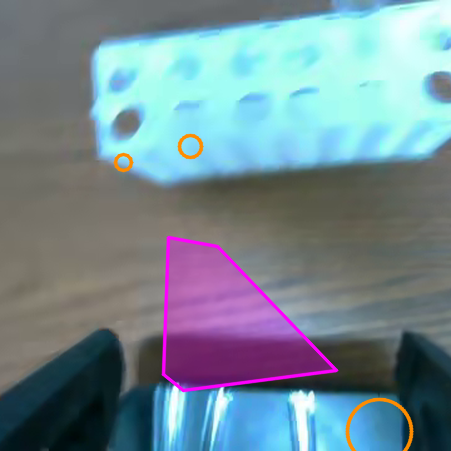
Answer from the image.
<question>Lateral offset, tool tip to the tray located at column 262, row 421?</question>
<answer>right by 1 mm</answer>
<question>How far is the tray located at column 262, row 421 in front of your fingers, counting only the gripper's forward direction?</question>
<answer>101 mm</answer>
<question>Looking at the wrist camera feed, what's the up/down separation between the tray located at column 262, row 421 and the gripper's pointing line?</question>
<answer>down by 161 mm</answer>
